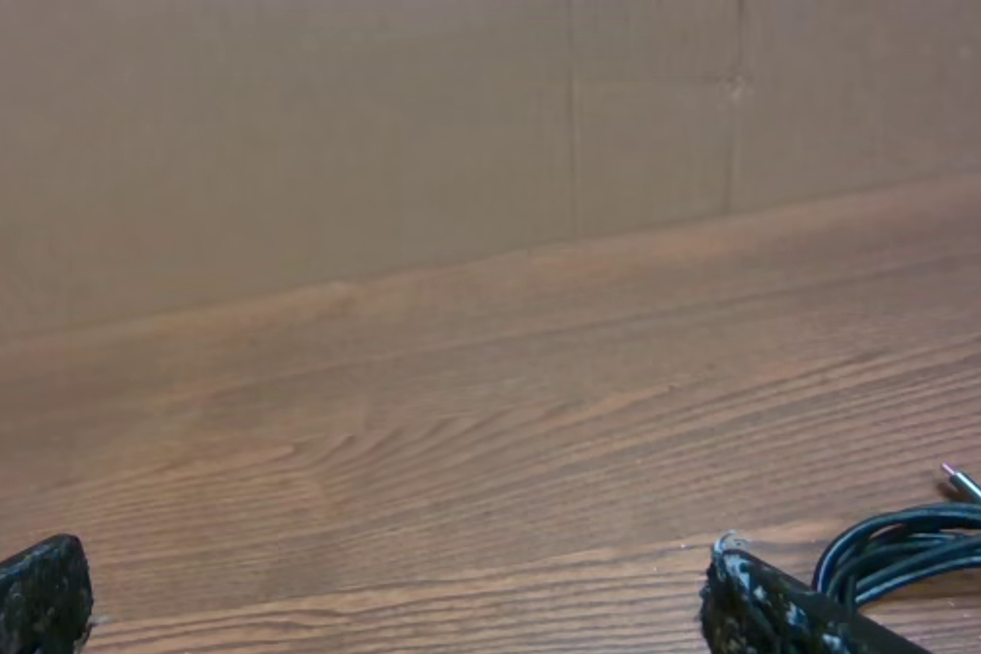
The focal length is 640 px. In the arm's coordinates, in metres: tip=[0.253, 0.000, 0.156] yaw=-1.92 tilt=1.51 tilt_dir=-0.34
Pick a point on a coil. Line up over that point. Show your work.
Coil: at (921, 545)
Spot straight below the gripper: below the picture
Gap right in the picture ≈ 0.185 m
Gap up in the picture ≈ 0.114 m
Picture right, in the arm's axes = (cos(yaw), sin(yaw)) = (cos(-1.92), sin(-1.92)) = (-0.342, -0.940)
Picture up, in the arm's axes = (-sin(yaw), cos(yaw)) = (0.940, -0.342)
Move = gap right · picture right + gap up · picture up = 0.185 · (-0.342, -0.940) + 0.114 · (0.940, -0.342) = (0.044, -0.213) m
Target = tip + move = (0.253, 0.000) + (0.044, -0.213) = (0.297, -0.213) m
Length of the move = √(0.044² + (-0.213)²) = 0.217 m
Lined up to begin with (within 0.02 m)? 0.217 ≥ 0.02, so no
